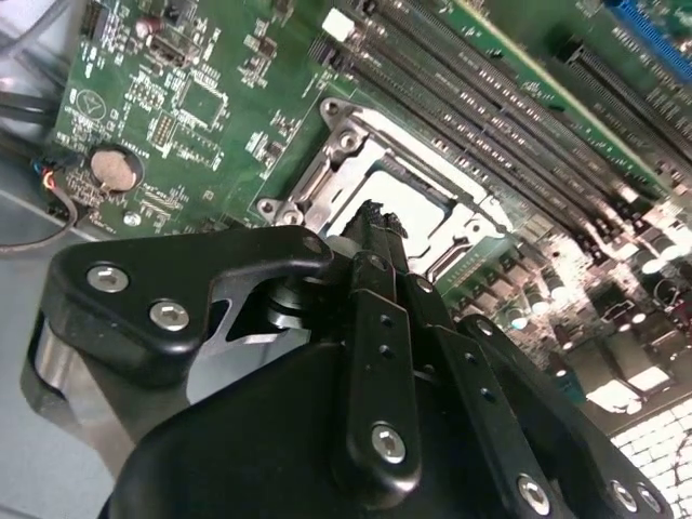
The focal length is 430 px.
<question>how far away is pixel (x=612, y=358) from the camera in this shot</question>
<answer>Roughly 22.1 centimeters from the viewpoint.</answer>
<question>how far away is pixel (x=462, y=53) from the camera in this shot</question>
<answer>Roughly 15.5 centimeters from the viewpoint.</answer>
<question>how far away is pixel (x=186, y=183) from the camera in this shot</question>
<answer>Roughly 19.8 centimeters from the viewpoint.</answer>
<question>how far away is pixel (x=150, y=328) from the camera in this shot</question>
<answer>Roughly 6.7 centimeters from the viewpoint.</answer>
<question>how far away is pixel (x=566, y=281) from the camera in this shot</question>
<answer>Roughly 21.3 centimeters from the viewpoint.</answer>
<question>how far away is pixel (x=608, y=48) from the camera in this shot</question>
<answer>Roughly 15.3 centimeters from the viewpoint.</answer>
